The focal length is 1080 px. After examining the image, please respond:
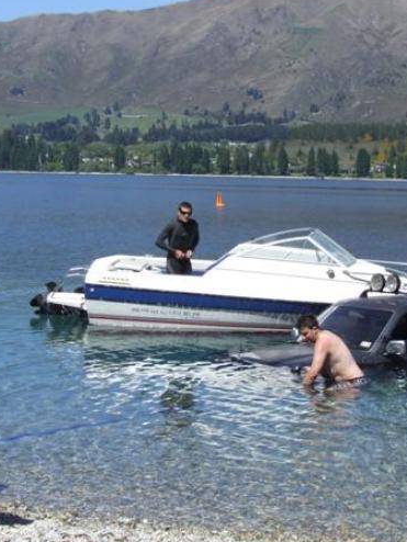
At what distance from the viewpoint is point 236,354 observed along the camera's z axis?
23.7m

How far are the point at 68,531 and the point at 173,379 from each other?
33.1 ft

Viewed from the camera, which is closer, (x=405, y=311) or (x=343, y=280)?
(x=405, y=311)

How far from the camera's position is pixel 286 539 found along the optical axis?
12.6 m

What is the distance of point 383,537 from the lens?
41.8 ft

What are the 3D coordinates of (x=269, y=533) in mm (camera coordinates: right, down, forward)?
(780, 3112, 12814)

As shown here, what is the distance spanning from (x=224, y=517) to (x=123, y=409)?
6.36m

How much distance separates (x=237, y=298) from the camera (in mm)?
27682

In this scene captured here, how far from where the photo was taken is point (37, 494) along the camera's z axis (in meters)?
14.4

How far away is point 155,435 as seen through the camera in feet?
58.1

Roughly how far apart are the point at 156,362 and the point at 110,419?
5.54m

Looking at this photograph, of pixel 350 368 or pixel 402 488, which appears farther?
pixel 350 368

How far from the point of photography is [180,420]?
18.7 meters

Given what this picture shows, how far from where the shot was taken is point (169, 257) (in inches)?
1141

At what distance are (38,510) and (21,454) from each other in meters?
2.95

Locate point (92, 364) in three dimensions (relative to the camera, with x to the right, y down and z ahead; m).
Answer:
(-2.47, 2.10, 24.22)

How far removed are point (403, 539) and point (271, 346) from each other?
13.9 metres

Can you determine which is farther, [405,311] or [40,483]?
[405,311]

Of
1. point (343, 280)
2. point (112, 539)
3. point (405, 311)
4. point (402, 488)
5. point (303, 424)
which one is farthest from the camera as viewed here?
point (343, 280)

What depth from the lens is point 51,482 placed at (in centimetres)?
1496

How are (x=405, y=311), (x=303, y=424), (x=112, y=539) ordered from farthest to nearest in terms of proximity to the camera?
(x=405, y=311), (x=303, y=424), (x=112, y=539)

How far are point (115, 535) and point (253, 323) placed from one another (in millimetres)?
15748

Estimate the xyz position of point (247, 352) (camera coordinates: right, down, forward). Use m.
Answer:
(0.96, 1.79, 23.72)
